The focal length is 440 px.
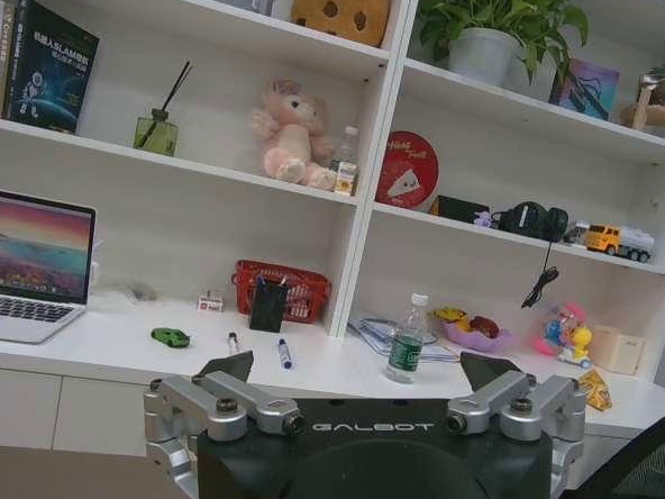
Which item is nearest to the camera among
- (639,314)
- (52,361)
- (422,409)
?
(422,409)

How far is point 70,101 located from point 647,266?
58.49 inches

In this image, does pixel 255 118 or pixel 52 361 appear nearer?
pixel 52 361

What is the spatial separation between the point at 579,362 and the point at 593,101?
71.8cm

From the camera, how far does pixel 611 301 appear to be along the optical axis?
1.38m

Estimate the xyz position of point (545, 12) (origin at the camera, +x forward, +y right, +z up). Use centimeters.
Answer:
(97.9, 47.4, 52.8)

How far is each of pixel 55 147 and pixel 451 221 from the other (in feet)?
3.14

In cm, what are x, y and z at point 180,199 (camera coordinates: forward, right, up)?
(111.9, -38.8, 12.7)

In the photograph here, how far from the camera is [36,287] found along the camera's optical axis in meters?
0.81

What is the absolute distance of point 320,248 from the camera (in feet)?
3.96

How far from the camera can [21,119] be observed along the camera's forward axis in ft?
2.96

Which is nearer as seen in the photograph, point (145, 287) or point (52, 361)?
point (52, 361)

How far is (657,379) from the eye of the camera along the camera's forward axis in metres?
1.39

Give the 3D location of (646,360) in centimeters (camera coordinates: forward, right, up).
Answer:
(123.9, 90.4, -31.9)

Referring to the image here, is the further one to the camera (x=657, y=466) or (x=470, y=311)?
(x=470, y=311)

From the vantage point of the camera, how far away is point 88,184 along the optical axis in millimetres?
1075

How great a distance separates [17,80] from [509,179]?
1.22m

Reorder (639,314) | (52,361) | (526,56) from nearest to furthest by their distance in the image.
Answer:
(52,361) < (526,56) < (639,314)

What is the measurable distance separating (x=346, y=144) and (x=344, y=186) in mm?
122

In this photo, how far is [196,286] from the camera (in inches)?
45.56

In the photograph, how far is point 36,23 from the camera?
880mm

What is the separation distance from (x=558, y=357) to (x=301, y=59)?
1.09 m

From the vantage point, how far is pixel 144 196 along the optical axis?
110.2 cm
